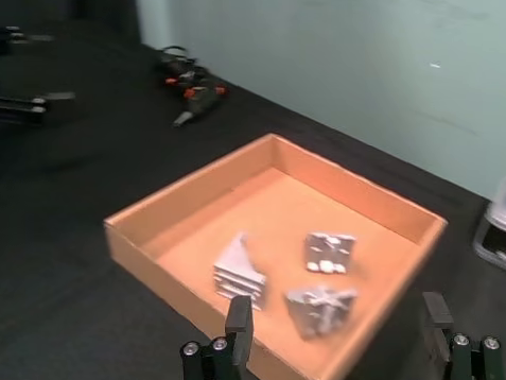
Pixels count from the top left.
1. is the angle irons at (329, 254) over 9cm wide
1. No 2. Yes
1
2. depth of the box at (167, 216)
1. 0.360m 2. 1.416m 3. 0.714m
1
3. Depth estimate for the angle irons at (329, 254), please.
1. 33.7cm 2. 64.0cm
1
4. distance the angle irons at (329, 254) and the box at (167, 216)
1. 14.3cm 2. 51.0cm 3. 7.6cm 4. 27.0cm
1
